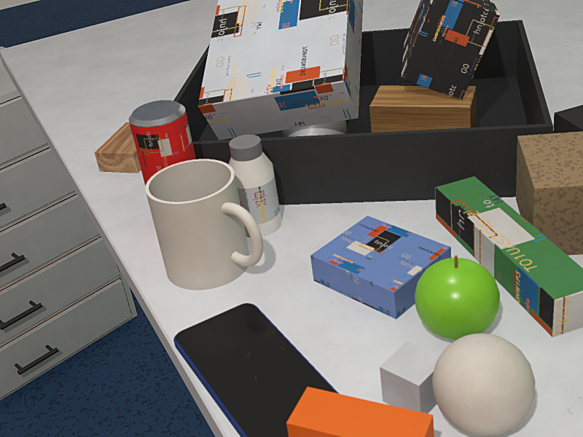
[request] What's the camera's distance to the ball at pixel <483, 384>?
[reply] Roughly 506 mm.
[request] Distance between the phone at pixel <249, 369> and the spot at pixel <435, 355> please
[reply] Roughly 143 mm.
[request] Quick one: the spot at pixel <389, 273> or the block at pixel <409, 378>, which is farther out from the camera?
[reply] The spot at pixel <389, 273>.
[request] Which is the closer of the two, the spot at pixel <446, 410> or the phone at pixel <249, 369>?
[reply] The spot at pixel <446, 410>.
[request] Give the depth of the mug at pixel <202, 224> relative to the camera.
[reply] Roughly 692 mm.
